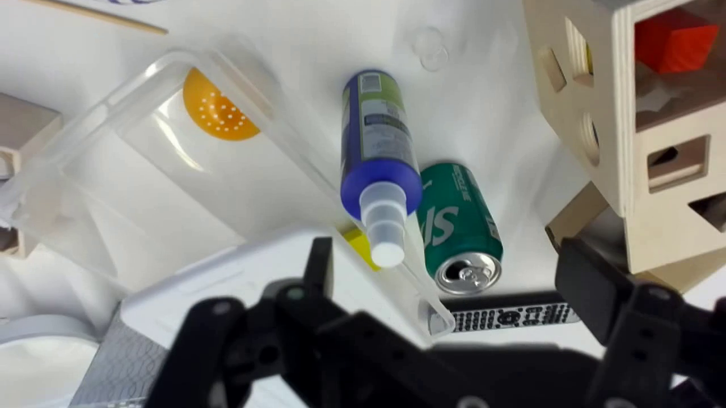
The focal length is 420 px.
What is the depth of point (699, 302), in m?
0.578
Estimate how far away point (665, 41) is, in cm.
26.3
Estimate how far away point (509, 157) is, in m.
0.405
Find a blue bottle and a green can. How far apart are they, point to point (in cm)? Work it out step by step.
Blue bottle: pixel (382, 190), depth ~ 23.4 cm
Green can: pixel (462, 241), depth ~ 32.2 cm
Offset in the image plane ~ 7.5 cm
Depth offset = 32.2 - 23.4 = 8.8 cm
Total distance = sqrt(offset in the image plane**2 + depth offset**2) = sqrt(7.5**2 + 8.8**2) = 11.6 cm
